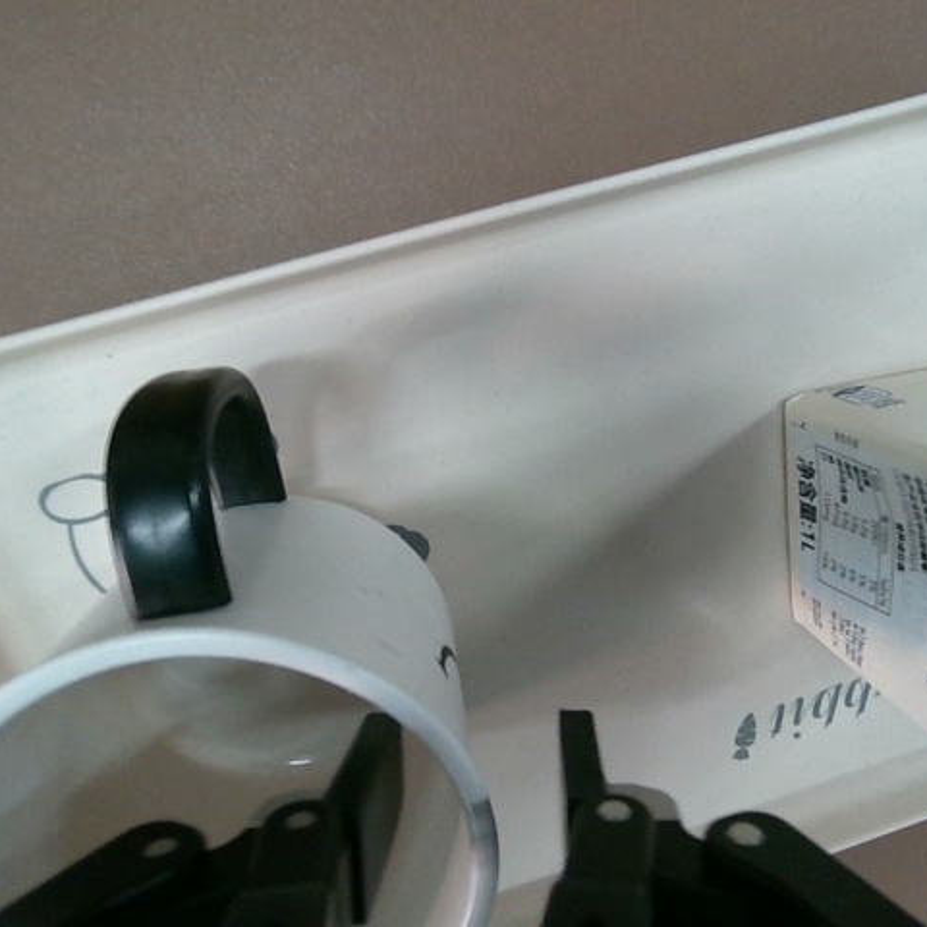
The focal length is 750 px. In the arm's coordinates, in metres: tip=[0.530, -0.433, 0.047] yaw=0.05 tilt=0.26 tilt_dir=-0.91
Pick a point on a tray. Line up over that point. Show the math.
Tray: at (545, 381)
Spot straight below the gripper: (480, 754)
Gap right in the picture: about 0.026 m
Gap up in the picture: about 0.072 m
Picture right, in the arm's axes = (cos(yaw), sin(yaw)) = (cos(0.05), sin(0.05)) = (0.999, 0.050)
Picture up, in the arm's axes = (-sin(yaw), cos(yaw)) = (-0.050, 0.999)
Move = gap right * picture right + gap up * picture up = 0.026 * (0.999, 0.050) + 0.072 * (-0.050, 0.999) = (0.022, 0.073) m
New position = tip + move = (0.530, -0.433) + (0.022, 0.073) = (0.552, -0.360) m
Length of the move = sqrt(0.022^2 + 0.073^2) = 0.076 m
Lined up to begin with (within 0.02 m)? 0.076 >= 0.02, so no
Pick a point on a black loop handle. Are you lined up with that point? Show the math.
Black loop handle: at (194, 439)
Spot straight below the gripper: (480, 754)
Gap right in the picture: about -0.044 m
Gap up in the picture: about 0.078 m
Picture right, in the arm's axes = (cos(yaw), sin(yaw)) = (cos(0.05), sin(0.05)) = (0.999, 0.050)
Picture up, in the arm's axes = (-sin(yaw), cos(yaw)) = (-0.050, 0.999)
Move = gap right * picture right + gap up * picture up = -0.044 * (0.999, 0.050) + 0.078 * (-0.050, 0.999) = (-0.048, 0.076) m
New position = tip + move = (0.530, -0.433) + (-0.048, 0.076) = (0.482, -0.357) m
Length of the move = sqrt((-0.048)^2 + 0.076^2) = 0.090 m
Lined up (within 0.02 m)? 0.090 >= 0.02, so no
